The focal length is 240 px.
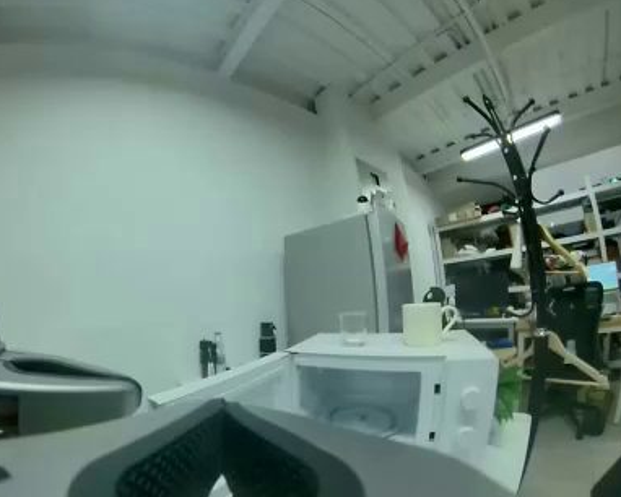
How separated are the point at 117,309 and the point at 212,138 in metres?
1.11

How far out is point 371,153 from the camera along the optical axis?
7.286 feet

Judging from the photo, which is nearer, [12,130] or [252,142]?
[12,130]

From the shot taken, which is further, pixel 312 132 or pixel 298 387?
pixel 312 132

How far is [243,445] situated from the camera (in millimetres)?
77

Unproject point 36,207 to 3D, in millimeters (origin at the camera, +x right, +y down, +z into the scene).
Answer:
(-1118, -221, 610)

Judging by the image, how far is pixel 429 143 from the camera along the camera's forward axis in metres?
3.38

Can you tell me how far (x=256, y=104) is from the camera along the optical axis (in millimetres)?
1685

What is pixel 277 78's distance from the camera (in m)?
1.94

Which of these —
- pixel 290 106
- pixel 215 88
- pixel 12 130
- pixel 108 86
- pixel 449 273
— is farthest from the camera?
pixel 449 273

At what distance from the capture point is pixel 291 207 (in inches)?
65.50

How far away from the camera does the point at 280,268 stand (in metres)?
1.48

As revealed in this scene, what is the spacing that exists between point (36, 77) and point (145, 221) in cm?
111.1

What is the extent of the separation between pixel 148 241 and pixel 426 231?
11.211 ft

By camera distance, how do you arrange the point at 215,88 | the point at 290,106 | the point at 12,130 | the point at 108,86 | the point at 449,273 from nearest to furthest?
1. the point at 12,130
2. the point at 108,86
3. the point at 215,88
4. the point at 290,106
5. the point at 449,273

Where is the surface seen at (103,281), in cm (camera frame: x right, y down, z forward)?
(-85.4, 12.9, 77.1)

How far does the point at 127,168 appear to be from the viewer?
947 millimetres

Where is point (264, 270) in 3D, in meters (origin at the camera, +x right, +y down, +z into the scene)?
(-0.260, 0.125, 1.393)

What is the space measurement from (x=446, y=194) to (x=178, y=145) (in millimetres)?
3781

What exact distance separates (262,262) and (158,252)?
59.7 centimetres

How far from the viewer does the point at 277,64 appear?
1.79 meters

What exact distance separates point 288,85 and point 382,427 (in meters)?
2.44

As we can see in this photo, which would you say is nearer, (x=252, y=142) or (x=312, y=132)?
(x=252, y=142)
